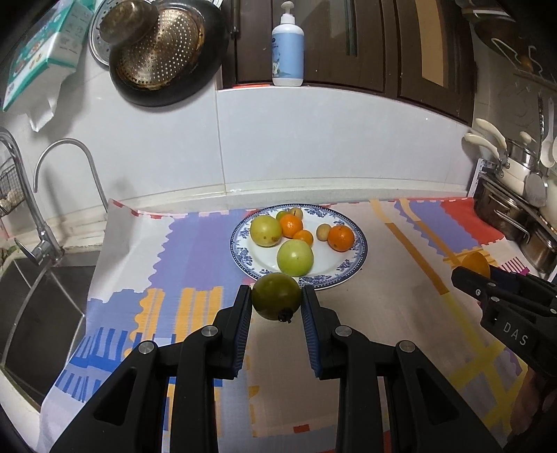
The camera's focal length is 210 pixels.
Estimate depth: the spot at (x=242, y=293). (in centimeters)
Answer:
Approx. 10.7 cm
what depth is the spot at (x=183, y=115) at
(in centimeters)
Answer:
Approx. 31.4 cm
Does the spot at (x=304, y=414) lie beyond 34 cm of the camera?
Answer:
No
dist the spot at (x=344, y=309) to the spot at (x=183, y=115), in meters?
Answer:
Approx. 0.403 m
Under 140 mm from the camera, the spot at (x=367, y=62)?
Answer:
No
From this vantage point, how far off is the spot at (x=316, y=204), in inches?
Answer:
Approx. 17.3 in
